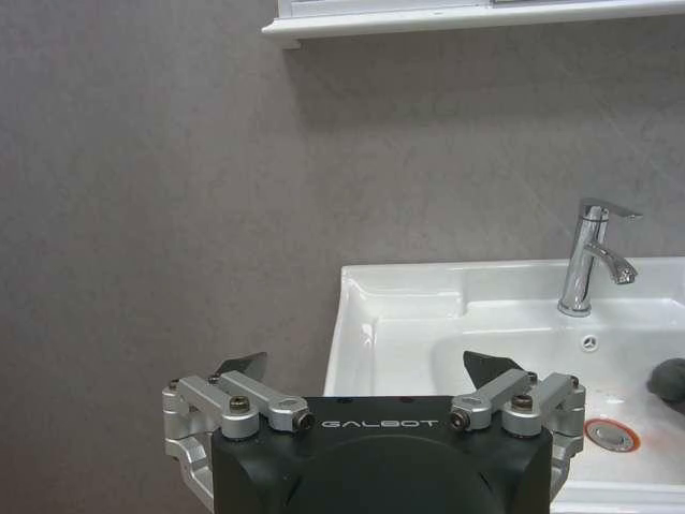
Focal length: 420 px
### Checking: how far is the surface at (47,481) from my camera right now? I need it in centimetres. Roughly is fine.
103 centimetres

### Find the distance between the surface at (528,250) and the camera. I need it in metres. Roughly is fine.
0.74 metres

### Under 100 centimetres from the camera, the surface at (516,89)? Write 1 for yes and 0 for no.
1

